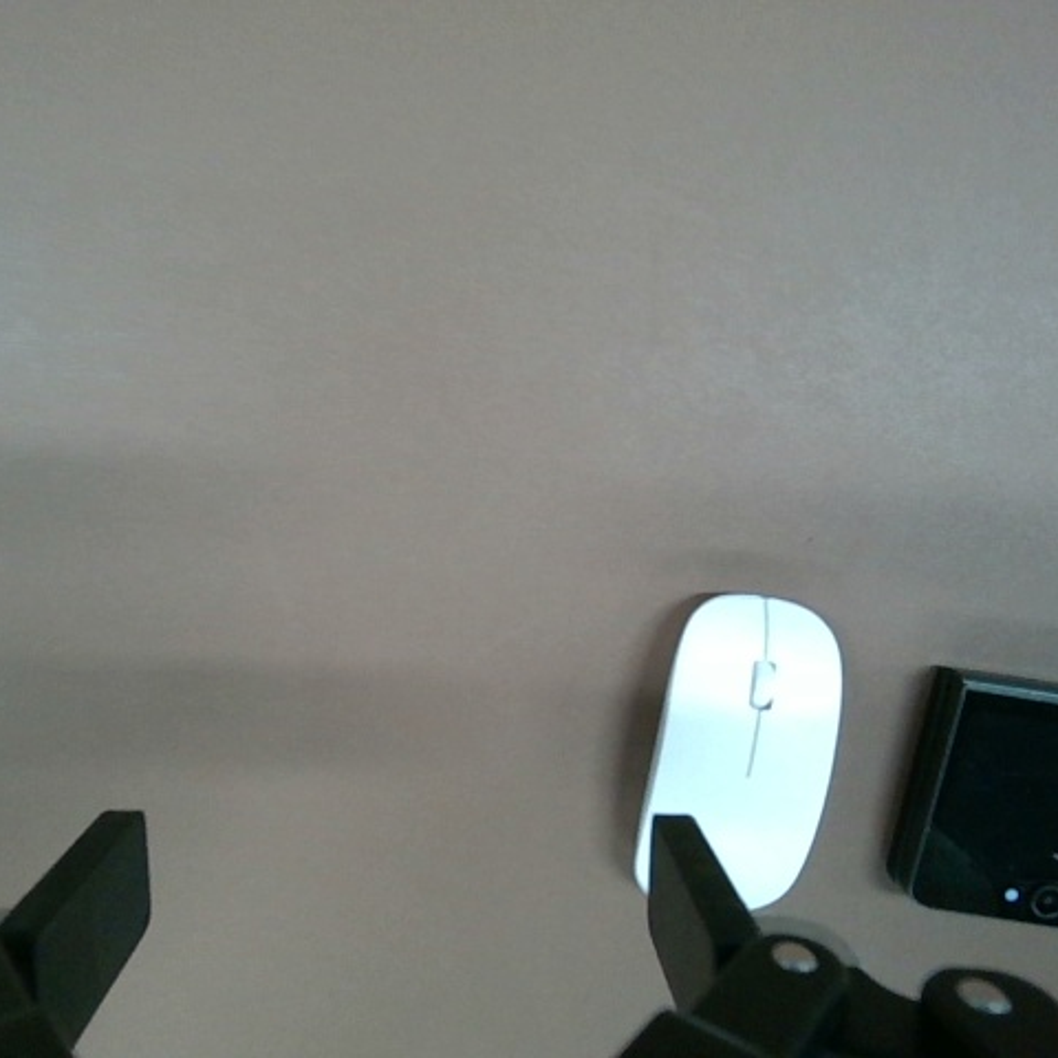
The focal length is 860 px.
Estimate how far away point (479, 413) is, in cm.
28.1
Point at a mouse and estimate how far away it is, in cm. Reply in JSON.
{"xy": [746, 739], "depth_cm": 27.6}
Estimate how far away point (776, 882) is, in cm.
28.7
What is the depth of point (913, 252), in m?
0.275
